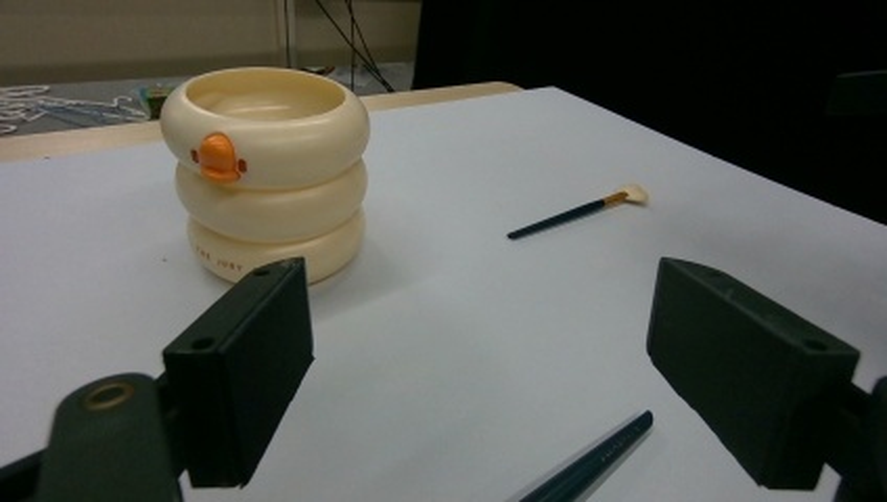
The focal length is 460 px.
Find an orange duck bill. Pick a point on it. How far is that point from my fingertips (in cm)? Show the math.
Where the fingertips would meet: at (482, 281), depth ≈ 11.4 cm
Orange duck bill: at (218, 157), depth ≈ 20.0 cm
Forward = object depth - fingertip depth = 20.0 - 11.4 = 8.6 cm
Right of the fingertips ≈ -10.9 cm
Down from the fingertips ≈ -4.9 cm
Straight-line distance = √(forward² + right² + down²) = √(8.6² + (-10.9)² + (-4.9)²) = 14.7 cm
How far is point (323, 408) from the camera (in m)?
0.20
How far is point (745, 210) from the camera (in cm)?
43.2
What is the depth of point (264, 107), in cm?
27.3
